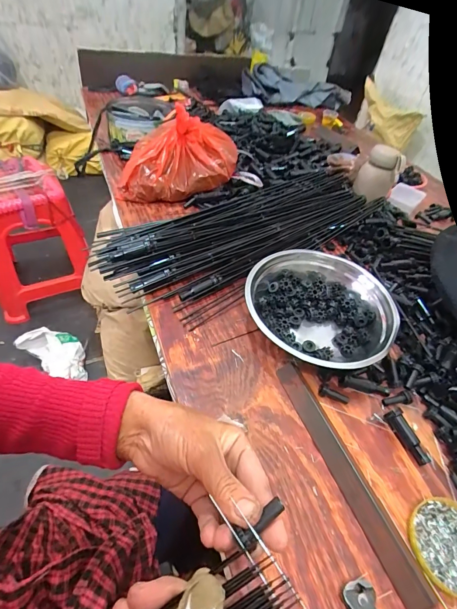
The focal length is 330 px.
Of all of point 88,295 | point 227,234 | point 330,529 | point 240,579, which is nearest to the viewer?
point 240,579

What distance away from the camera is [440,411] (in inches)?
17.18

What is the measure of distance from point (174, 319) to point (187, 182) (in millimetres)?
355

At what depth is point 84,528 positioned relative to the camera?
44.6 centimetres

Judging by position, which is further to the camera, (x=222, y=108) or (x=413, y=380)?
(x=222, y=108)

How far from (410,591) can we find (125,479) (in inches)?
16.35

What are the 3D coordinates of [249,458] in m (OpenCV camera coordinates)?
(0.017, 0.123, 0.267)

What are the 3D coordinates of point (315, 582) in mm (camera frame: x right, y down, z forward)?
(82, 261, 313)

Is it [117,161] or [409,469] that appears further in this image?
[117,161]

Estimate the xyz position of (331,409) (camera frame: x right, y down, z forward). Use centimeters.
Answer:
(13.5, 13.8, 44.0)

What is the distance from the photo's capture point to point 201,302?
0.54m

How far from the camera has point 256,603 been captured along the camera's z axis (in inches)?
8.03

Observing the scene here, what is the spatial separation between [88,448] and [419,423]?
0.40 meters

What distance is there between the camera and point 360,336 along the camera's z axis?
51.2cm

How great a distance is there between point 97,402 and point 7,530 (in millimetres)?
290

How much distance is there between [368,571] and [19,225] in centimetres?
131.6

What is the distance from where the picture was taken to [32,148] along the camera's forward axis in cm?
206.1

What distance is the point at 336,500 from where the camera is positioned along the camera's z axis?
0.36 meters

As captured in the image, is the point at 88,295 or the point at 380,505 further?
the point at 88,295

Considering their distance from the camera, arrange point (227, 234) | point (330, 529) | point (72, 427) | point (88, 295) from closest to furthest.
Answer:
1. point (72, 427)
2. point (330, 529)
3. point (227, 234)
4. point (88, 295)

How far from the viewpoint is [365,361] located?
1.417 feet

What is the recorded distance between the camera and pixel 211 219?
0.63m

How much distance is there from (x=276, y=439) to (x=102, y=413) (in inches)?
8.57
